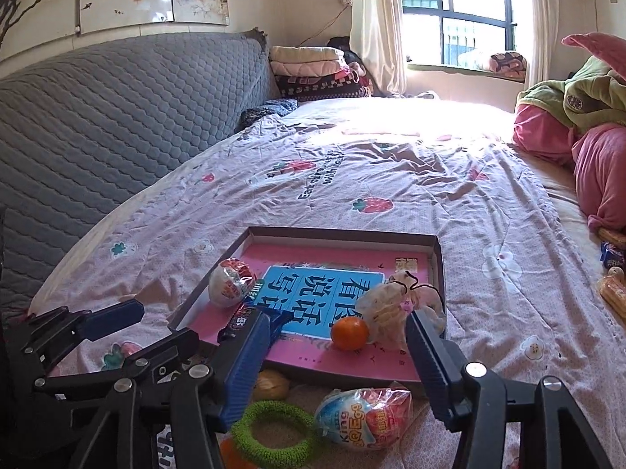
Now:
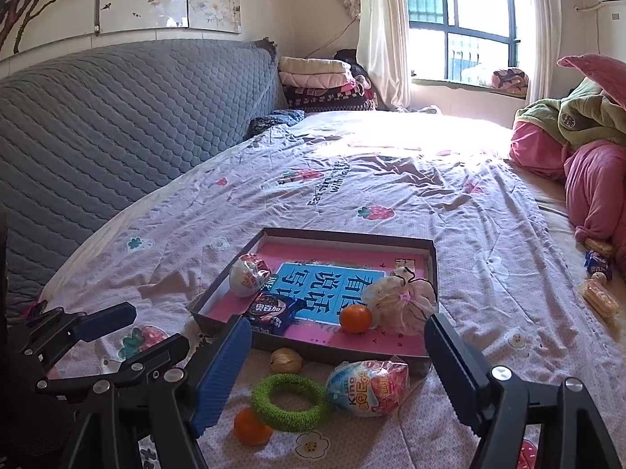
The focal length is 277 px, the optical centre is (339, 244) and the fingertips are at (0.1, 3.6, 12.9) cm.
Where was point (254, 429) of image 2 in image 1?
[236, 464]
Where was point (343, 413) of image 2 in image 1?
[336, 446]
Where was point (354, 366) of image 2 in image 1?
[346, 396]
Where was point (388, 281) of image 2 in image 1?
[387, 289]
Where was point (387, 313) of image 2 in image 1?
[387, 326]
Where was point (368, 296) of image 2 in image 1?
[364, 305]
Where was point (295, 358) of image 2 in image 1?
[280, 383]
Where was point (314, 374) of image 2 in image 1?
[303, 399]
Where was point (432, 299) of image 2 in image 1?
[438, 307]
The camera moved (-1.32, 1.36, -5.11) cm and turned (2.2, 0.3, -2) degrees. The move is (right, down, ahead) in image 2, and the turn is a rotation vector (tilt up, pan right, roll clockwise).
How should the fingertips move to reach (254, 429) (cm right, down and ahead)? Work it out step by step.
Match in image 1: (236, 464)
Lens distortion: too large to triangulate
Estimated depth ≈ 21.0 cm
Right of the camera ≈ -8.1 cm
Down from the camera ≈ 17.4 cm
From the fingertips = (right, down, depth) - fingertips = (-8.1, 17.4, 21.0) - (0.1, 3.6, 12.9) = (-8.2, 13.8, 8.1) cm
Between the fingers? no
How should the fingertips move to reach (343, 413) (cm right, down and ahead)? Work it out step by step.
Match in image 1: (336, 446)
Lens distortion: too large to triangulate
Estimated depth ≈ 23.9 cm
Right of the camera ≈ 0.4 cm
Down from the camera ≈ 16.8 cm
From the fingertips = (right, down, depth) - fingertips = (0.4, 16.8, 23.9) - (0.1, 3.6, 12.9) = (0.3, 13.2, 11.0) cm
Between the fingers? no
